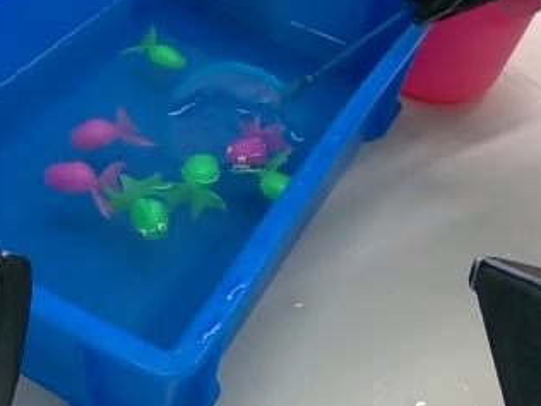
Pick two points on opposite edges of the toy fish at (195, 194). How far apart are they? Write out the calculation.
Actual span ≈ 3.0 cm
Opposite edges: (190, 157), (198, 217)
Span in pixels = √((198 - 190)² + (217 - 157)²) = 61 px
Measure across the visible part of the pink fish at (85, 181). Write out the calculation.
Actual span ≈ 2.8 cm
Opposite edges: (47, 171), (108, 188)
Span in pixels = √((108 - 47)² + (188 - 171)²) = 63 px
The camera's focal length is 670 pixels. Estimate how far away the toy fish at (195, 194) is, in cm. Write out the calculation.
Distance = focal length · actual span / span in pixels = 670 · 3.0 / 61 = 33.0 cm
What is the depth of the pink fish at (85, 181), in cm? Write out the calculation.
Distance = focal length · actual span / span in pixels = 670 · 2.8 / 63 = 29.8 cm
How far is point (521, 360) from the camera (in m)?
0.088
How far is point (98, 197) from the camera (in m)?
0.307
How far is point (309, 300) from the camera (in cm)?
31.6
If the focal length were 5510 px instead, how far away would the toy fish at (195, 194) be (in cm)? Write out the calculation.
Distance = focal length · actual span / span in pixels = 5510 · 3.0 / 61 = 271.0 cm
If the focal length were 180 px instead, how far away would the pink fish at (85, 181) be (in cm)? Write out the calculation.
Distance = focal length · actual span / span in pixels = 180 · 2.8 / 63 = 8.0 cm
